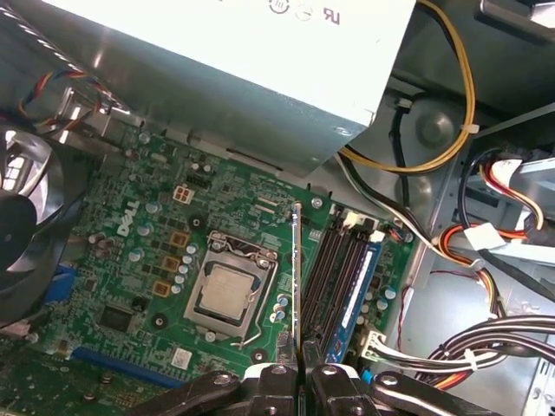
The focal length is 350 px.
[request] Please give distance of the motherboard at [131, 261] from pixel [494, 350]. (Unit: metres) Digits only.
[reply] 0.240
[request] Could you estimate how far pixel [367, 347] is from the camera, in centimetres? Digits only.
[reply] 23.0
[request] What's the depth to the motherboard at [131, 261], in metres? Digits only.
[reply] 0.244
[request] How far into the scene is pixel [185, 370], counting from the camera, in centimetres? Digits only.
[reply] 24.5
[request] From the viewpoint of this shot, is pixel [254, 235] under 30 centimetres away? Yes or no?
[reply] Yes.
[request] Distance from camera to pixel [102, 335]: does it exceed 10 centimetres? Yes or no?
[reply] Yes.
